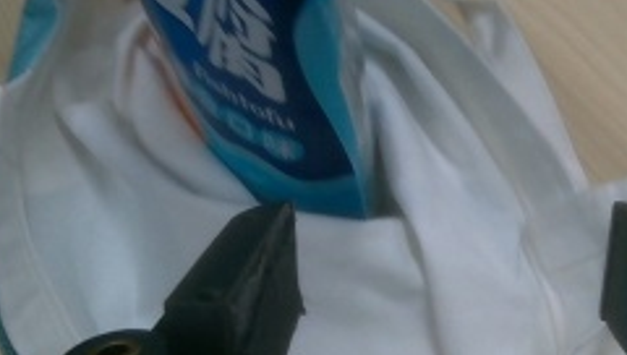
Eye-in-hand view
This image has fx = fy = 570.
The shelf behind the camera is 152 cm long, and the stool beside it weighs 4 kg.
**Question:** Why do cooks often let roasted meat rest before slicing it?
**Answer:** Resting helps the meat hold on to its juices when it is cut.

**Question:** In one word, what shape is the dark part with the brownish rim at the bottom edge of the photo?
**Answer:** Round

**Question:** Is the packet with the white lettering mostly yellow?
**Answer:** No, the packet is mostly blue.

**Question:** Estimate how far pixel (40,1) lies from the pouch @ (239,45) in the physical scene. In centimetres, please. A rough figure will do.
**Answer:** Roughly 16 centimeters.

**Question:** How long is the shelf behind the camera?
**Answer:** The shelf behind the camera is 152 cm long.

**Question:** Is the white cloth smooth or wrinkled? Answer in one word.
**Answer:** Wrinkled

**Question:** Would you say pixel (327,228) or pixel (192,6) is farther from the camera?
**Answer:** That would be pixel (327,228).

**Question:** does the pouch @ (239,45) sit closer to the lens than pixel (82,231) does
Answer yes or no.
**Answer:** Yes.

